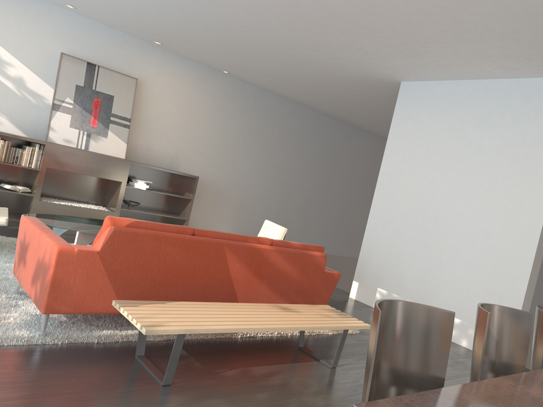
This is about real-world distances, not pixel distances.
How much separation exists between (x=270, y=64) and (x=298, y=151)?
321 cm

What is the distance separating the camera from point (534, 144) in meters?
5.16

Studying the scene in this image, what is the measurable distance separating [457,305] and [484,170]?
1616 mm

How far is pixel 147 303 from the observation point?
3.02 metres

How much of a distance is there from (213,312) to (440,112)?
14.2 ft

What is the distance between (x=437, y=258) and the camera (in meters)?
5.81

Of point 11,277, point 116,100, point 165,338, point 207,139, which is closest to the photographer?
point 165,338

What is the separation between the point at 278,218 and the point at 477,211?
5.28 meters

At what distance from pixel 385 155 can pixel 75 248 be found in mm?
4794

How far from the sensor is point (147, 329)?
257 cm

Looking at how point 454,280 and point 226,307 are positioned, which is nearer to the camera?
point 226,307

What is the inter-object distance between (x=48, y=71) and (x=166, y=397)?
595 centimetres

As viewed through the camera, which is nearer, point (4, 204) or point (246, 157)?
point (4, 204)

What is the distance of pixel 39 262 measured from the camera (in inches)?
120

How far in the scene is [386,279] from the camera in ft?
20.7

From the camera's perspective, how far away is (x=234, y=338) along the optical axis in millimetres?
3828

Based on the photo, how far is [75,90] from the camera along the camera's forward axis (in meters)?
7.04

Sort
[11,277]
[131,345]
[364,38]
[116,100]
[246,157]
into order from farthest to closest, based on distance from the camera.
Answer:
[246,157]
[116,100]
[364,38]
[11,277]
[131,345]

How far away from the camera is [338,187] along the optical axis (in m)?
11.3

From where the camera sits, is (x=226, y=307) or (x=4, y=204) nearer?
(x=226, y=307)

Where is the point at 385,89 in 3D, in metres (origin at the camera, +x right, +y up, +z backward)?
(1.76, 1.70, -7.28)

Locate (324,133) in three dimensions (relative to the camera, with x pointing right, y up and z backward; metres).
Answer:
(1.20, 1.50, -10.73)

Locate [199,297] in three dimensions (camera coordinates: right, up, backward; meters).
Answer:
(-0.55, -0.74, -3.55)
